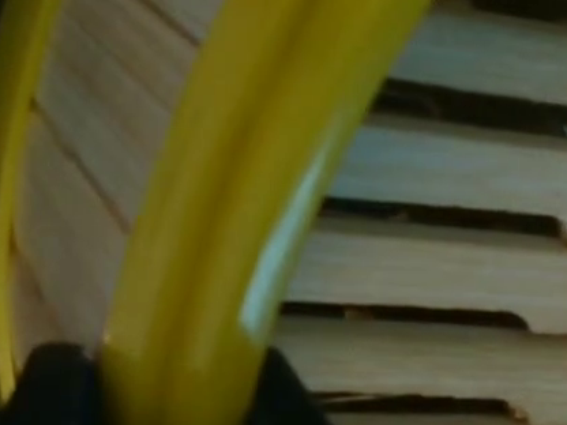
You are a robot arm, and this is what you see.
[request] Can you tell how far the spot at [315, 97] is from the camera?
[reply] roughly 86 millimeters
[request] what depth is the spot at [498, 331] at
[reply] roughly 163 millimeters
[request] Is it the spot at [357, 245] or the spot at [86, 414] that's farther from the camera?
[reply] the spot at [357, 245]
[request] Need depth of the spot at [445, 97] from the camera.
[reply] roughly 145 millimeters
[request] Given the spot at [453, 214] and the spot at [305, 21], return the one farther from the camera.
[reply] the spot at [453, 214]
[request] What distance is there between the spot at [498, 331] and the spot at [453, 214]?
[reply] roughly 18 millimeters
